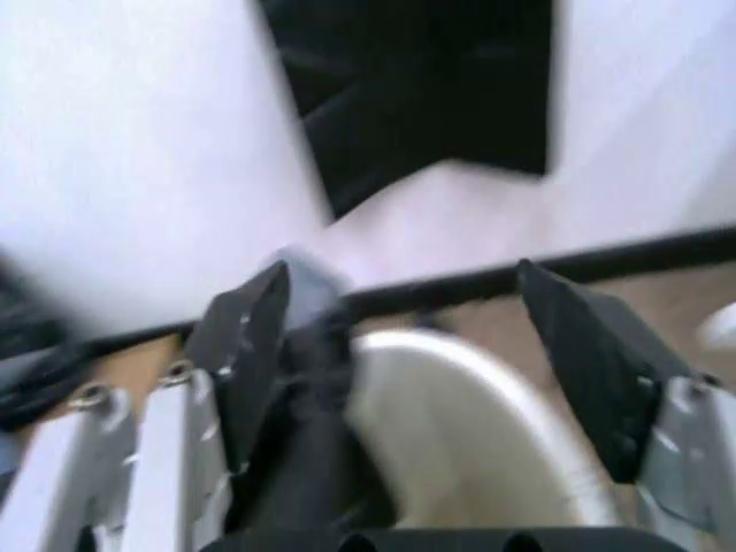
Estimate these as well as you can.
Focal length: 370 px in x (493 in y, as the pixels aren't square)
> Which is closer to the camera if you compare the surface at (544, 173) and the surface at (518, 189)?
The surface at (544, 173)
> Depth reading at the surface at (439, 79)?
0.412 metres
> quick q: the surface at (561, 246) farther from cam than the surface at (323, 173)?
Yes
